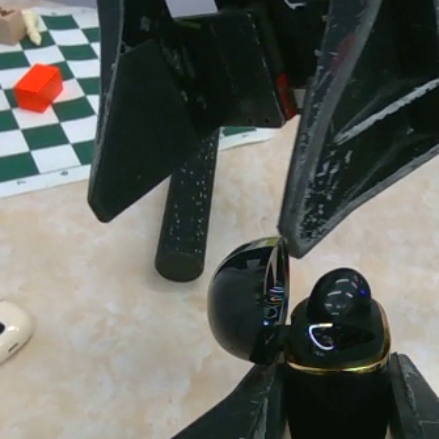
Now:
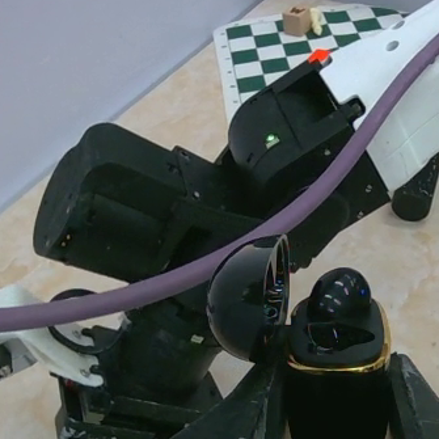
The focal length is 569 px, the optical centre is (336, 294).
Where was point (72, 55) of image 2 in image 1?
out of view
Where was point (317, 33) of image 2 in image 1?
[35, 42]
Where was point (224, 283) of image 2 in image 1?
moved
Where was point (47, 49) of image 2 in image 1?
out of view
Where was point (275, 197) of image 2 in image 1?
moved
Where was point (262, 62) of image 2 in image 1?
out of view
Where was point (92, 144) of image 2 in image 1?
moved
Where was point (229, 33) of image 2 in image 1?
out of view
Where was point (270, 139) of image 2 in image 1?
moved
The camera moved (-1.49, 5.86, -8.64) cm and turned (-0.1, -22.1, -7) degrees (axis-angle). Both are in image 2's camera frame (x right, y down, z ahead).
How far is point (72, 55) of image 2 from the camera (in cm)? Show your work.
Match in image 1: out of view, so can't triangulate
Depth by eye ≈ 66.2 cm
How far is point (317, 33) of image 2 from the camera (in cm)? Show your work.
Match in image 1: (35, 42)
Lens distortion: too large to triangulate
Depth by eye ≈ 82.1 cm
